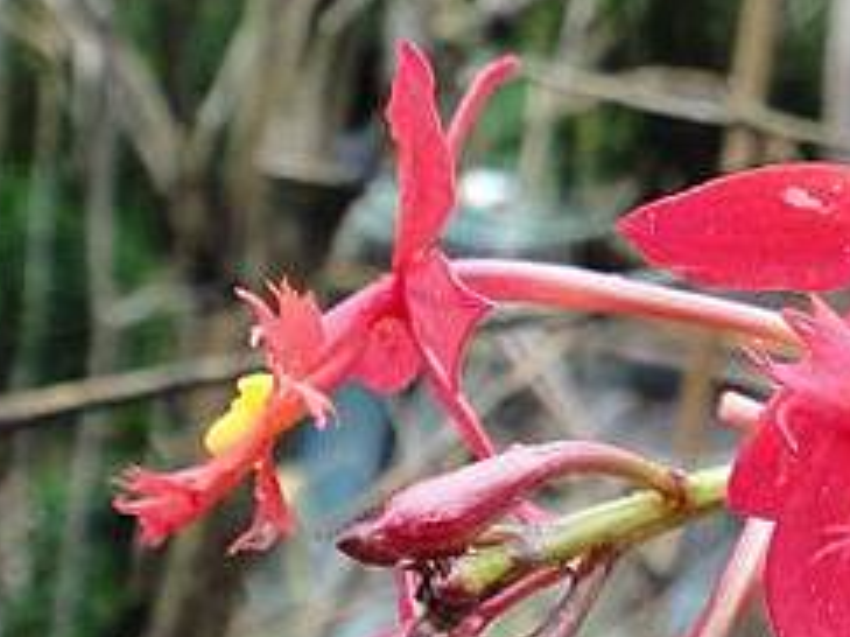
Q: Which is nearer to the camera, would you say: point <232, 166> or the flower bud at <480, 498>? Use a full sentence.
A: Of point <232, 166> and the flower bud at <480, 498>, the lower depth value goes to the flower bud at <480, 498>.
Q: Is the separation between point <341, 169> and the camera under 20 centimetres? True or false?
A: False.
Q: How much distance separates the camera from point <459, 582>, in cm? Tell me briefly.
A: From the lens, point <459, 582> is about 18.6 centimetres away.
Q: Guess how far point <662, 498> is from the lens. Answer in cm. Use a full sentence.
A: From the viewpoint of this photo, point <662, 498> is 19.3 centimetres away.
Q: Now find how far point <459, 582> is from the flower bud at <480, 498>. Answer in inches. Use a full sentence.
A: The distance separating the flower bud at <480, 498> and point <459, 582> is roughly 0.2 inches.
